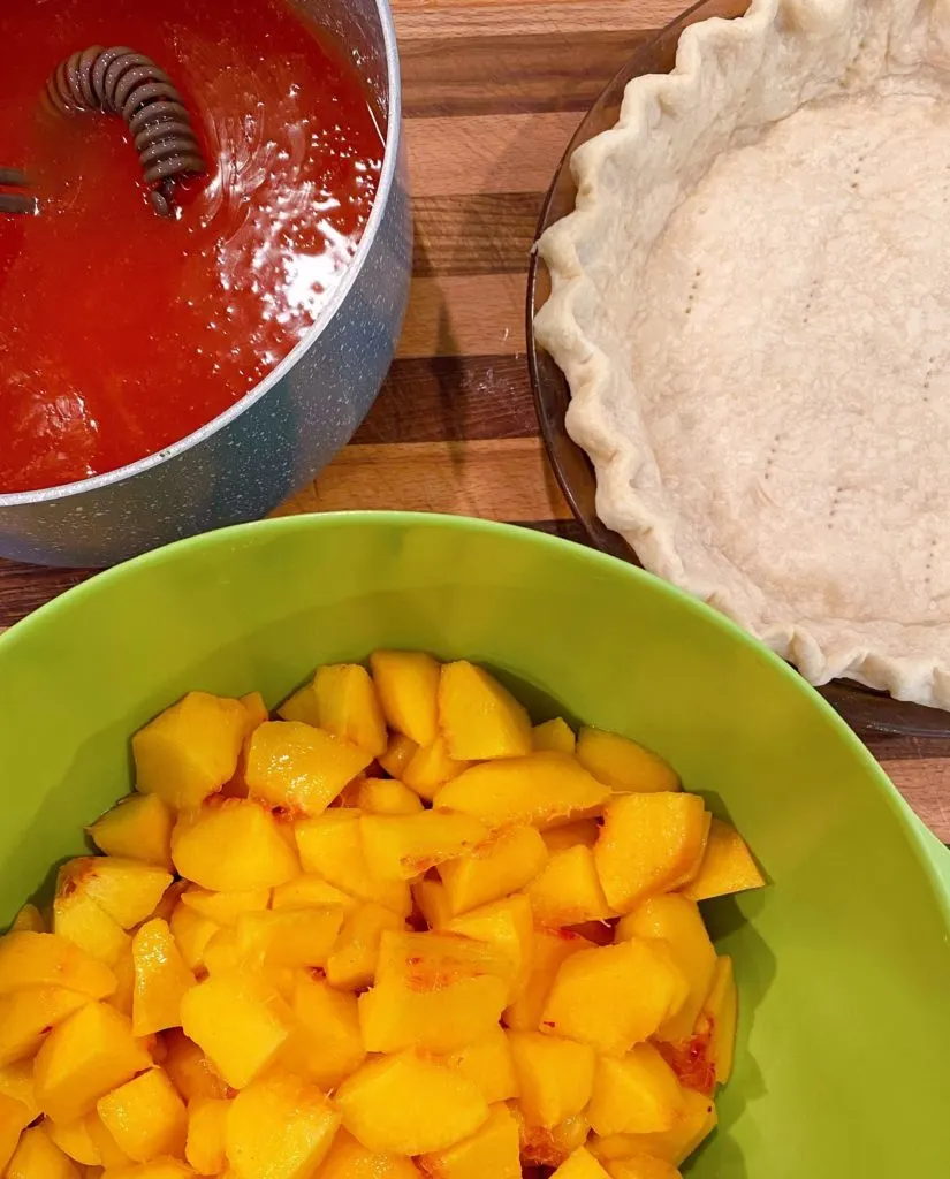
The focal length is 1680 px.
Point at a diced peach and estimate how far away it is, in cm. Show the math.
Location: (523, 791)
Edge pixels: (439, 795), (606, 788)
Size in pixels = √((606 − 439)² + (795 − 788)²) = 167 px
Physical size ≈ 4.3 cm
Distance from the camera = focal length × physical size ÷ size in pixels = 1680 × 4.3 ÷ 167 = 43.3 cm
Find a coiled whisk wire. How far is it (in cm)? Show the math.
Location: (137, 108)
Edge pixels: (77, 53), (195, 175)
Size in pixels = √((195 − 77)² + (175 − 53)²) = 170 px
Physical size ≈ 4.3 cm
Distance from the camera = focal length × physical size ÷ size in pixels = 1680 × 4.3 ÷ 170 = 42.5 cm
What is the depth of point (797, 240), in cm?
50.8
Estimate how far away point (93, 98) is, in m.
0.425
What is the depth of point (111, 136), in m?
0.435
